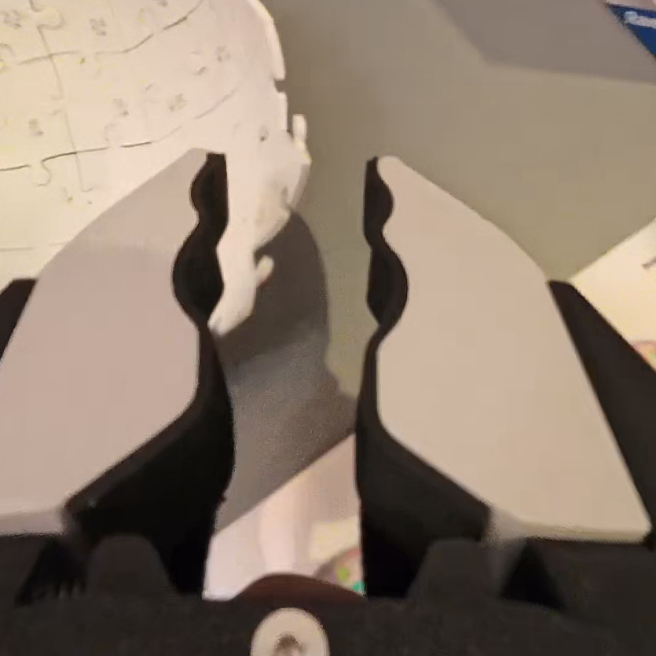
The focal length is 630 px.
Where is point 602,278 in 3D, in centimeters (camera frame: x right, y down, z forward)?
(8.4, -1.8, 20.0)

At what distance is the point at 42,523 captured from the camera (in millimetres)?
65

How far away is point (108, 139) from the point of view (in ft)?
0.564

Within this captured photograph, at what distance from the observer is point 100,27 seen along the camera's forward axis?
0.159 meters

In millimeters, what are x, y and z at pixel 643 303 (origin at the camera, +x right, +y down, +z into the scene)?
(95, -10, 200)

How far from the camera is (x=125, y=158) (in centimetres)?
17.4

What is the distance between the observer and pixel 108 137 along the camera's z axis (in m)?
0.172

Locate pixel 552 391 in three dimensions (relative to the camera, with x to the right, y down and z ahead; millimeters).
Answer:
(27, 6, 80)

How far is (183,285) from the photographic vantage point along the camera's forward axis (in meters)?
0.091

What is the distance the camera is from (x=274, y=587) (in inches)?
7.55

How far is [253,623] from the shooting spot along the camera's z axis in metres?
0.056

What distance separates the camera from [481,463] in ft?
0.238
